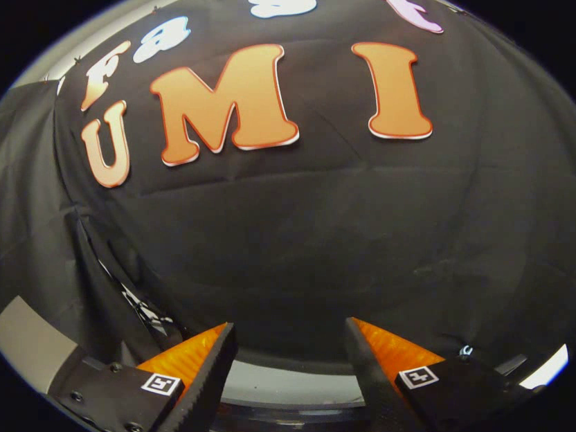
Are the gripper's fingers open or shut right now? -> The gripper is open, with a clear gap between its fingers.
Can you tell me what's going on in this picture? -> A fisheye view from a gripper shows its two orange-and-black fingers in front of a black cloth with colorful cut-out letters on it, including an orange U, M and I.
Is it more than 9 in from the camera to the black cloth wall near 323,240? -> yes
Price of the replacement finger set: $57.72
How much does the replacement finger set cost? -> The replacement finger set costs $57.72.
